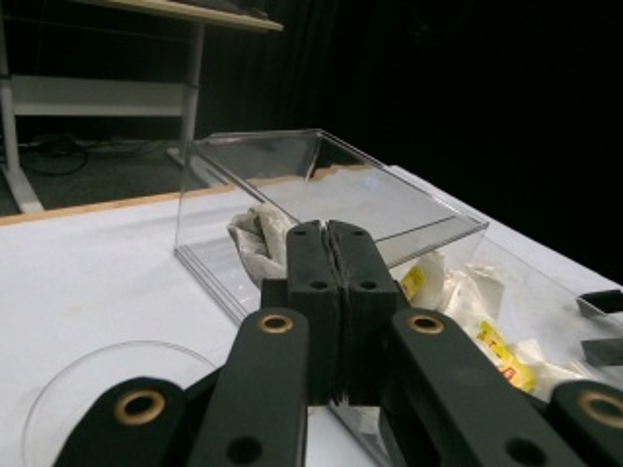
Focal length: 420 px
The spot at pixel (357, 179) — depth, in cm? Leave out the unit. 39.8
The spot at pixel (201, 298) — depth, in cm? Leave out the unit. 33.1
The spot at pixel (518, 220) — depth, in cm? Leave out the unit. 104.2
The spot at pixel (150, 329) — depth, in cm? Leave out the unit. 29.0
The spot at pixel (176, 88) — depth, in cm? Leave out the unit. 174.2
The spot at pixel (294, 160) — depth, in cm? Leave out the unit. 41.1
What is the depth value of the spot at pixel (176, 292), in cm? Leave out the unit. 32.8
